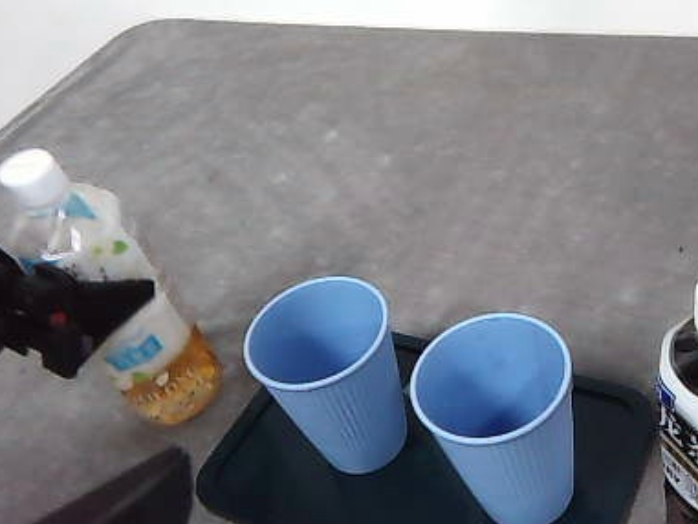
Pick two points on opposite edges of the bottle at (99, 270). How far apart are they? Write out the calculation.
True span ≈ 20.1 cm
Endpoints: (12, 157), (204, 407)
Span in the image = √((204 - 12)² + (407 - 157)²) = 315 px
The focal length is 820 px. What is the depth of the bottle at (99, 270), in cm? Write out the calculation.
Distance from the camera = focal length × true span / span in the image = 820 × 20.1 / 315 = 52.3 cm
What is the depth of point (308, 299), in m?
0.492
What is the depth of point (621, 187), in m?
0.658
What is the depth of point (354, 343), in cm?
50.3
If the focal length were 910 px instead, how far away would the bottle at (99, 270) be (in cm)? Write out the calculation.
Distance from the camera = focal length × true span / span in the image = 910 × 20.1 / 315 = 58.1 cm
